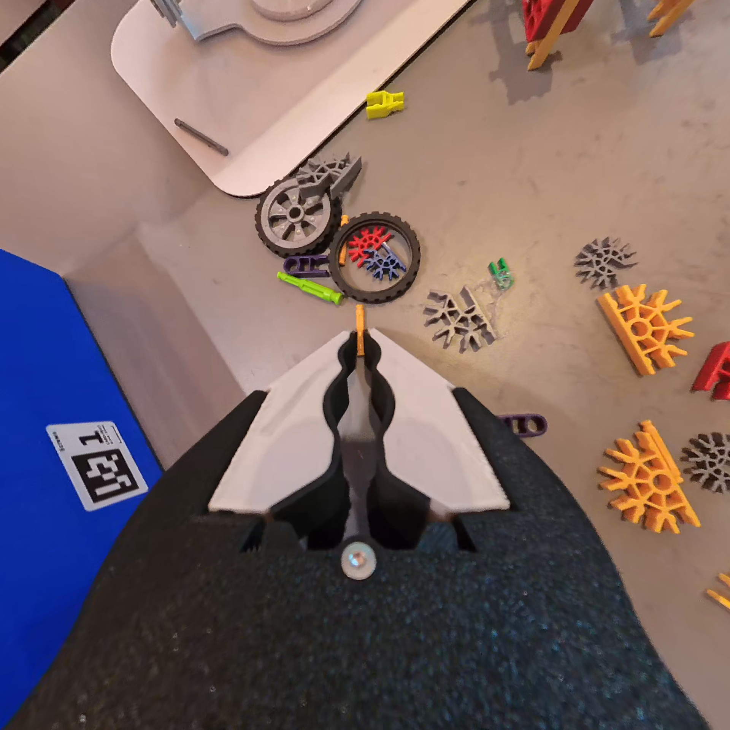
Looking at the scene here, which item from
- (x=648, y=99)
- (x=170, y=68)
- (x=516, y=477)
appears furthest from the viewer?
(x=170, y=68)

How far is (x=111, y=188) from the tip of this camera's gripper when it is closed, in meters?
0.188

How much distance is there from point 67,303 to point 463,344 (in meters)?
0.224

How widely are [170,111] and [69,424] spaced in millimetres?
185

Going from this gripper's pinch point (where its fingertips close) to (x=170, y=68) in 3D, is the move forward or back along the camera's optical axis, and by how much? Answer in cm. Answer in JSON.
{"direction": "forward", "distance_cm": 3.5}

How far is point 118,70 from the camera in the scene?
0.636 ft

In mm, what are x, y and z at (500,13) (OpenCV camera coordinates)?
(70, -181, 158)

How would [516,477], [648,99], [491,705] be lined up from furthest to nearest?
1. [648,99]
2. [516,477]
3. [491,705]

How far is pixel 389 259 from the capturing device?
0.489ft

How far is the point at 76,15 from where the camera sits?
0.690ft

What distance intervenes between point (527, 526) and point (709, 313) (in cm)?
14.1

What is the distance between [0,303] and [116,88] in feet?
0.531

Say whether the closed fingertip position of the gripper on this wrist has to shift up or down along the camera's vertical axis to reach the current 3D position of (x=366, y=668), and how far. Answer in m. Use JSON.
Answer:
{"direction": "down", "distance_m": 0.055}

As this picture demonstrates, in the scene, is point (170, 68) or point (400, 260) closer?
point (400, 260)

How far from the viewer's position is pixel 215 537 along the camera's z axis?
5.8 cm

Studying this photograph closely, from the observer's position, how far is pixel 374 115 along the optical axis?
0.161 m

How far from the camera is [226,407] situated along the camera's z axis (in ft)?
0.534

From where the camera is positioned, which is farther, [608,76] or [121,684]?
[608,76]

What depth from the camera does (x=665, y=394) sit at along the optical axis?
5.03 inches

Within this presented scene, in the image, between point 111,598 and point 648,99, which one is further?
point 648,99

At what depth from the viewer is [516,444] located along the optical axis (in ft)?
0.254

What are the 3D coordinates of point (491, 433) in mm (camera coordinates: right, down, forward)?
(33, 18, 80)

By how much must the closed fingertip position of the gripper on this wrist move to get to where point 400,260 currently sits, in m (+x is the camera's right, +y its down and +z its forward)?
(0.018, -0.037, 0.002)

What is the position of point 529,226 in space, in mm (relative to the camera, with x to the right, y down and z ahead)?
(78, -65, 145)

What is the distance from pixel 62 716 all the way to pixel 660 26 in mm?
277

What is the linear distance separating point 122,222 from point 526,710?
0.848 ft

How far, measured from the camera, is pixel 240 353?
0.540ft
